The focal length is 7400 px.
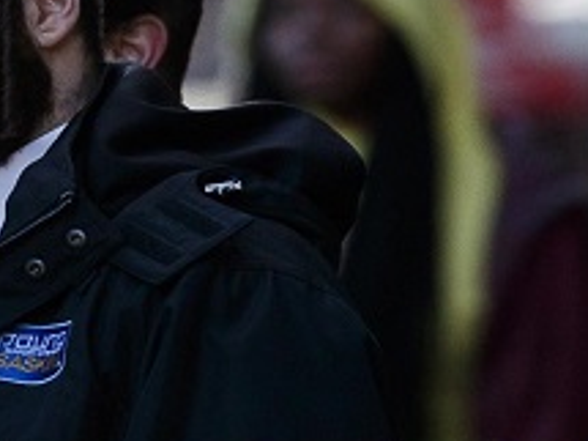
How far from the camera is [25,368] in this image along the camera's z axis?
21.9ft

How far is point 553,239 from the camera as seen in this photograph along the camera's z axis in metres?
13.8

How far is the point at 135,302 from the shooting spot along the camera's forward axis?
6651mm

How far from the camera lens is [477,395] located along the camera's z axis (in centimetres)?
1371

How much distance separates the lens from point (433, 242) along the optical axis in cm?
1354

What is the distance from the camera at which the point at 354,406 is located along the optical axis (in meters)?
6.58

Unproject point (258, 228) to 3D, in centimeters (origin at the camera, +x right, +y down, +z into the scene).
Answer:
(-3, 1, 678)

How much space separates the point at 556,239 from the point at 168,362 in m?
7.25

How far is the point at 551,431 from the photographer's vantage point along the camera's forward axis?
13.6m

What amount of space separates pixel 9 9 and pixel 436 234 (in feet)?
21.1

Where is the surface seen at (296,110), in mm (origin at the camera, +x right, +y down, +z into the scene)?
(3, -106, 7201)

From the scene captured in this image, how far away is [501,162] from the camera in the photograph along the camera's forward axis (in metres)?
14.8

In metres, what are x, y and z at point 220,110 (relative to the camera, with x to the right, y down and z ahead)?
(-0.07, -0.10, 7.06)

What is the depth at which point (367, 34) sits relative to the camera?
13883mm

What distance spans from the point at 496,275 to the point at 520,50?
31617 mm
